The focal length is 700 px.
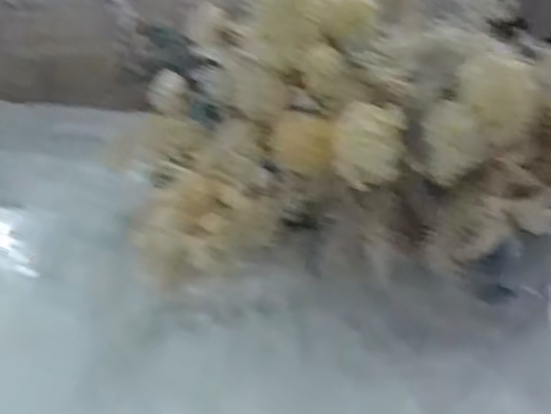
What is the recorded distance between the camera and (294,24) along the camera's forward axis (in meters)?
1.414

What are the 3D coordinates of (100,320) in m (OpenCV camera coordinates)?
(-0.377, 0.242, 1.621)

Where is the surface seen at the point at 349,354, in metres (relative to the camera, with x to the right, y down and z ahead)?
(0.157, 0.304, 1.484)

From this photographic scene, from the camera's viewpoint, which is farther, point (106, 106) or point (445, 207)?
point (106, 106)

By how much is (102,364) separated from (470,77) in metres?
0.926

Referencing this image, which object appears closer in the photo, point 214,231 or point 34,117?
point 214,231

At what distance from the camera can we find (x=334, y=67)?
140.9cm

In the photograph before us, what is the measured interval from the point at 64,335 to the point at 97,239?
27.5 cm

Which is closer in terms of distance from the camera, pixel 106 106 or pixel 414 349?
pixel 414 349

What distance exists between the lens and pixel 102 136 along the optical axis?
208.1cm

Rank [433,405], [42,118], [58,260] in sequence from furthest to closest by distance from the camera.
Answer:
1. [42,118]
2. [58,260]
3. [433,405]

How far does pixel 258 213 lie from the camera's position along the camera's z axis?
5.025ft

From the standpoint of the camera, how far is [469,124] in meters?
1.355

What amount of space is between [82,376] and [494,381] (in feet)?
2.674

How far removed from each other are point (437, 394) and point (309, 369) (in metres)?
0.263

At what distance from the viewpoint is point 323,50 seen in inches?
55.65

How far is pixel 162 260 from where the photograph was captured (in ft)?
5.096

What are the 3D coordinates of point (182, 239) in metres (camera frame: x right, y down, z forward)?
(-0.197, 0.067, 1.561)

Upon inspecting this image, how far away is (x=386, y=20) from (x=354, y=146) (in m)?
0.384

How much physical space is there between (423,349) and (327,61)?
0.628m

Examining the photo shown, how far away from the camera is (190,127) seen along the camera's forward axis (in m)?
1.747

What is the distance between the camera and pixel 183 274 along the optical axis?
1.557m

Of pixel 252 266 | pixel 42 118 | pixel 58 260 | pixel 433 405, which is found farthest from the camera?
pixel 42 118
